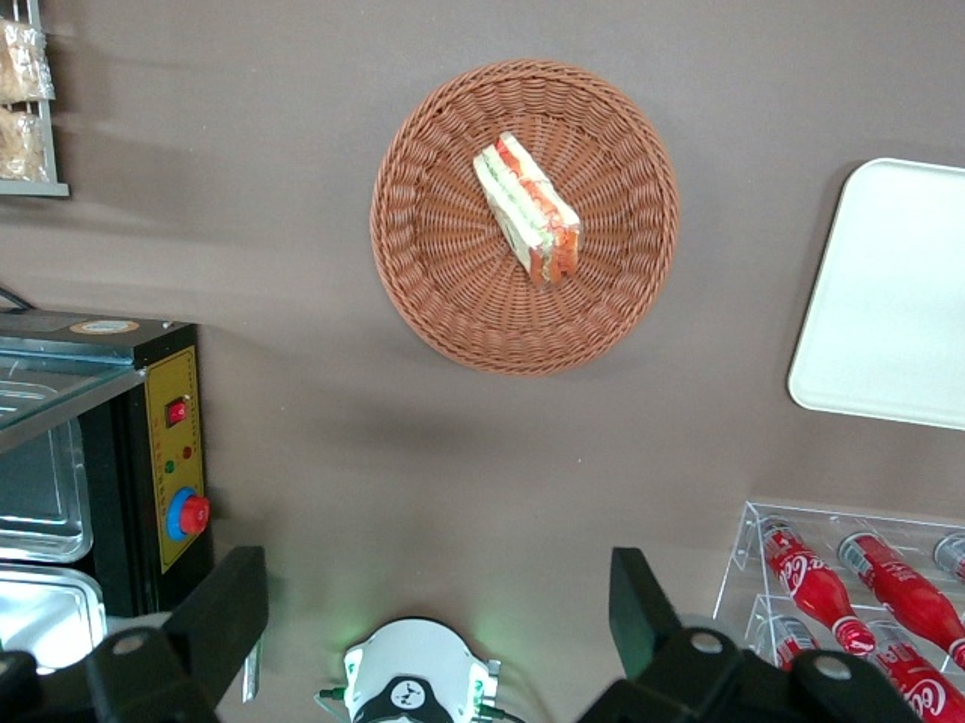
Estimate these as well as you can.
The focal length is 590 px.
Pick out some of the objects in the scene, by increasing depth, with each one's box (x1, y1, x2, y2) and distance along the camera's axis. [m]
- wrapped sandwich: [473, 133, 581, 286]; 0.483 m
- red soda bottle: [868, 621, 965, 723]; 0.540 m
- black toaster oven: [0, 309, 214, 646]; 0.564 m
- red soda bottle: [760, 517, 875, 655]; 0.585 m
- red soda bottle: [838, 532, 965, 667]; 0.589 m
- brown wicker basket: [371, 60, 679, 375]; 0.609 m
- clear metal tray: [0, 419, 92, 563]; 0.611 m
- white tray: [789, 158, 965, 429]; 0.625 m
- clear metal tray: [0, 565, 106, 672]; 0.641 m

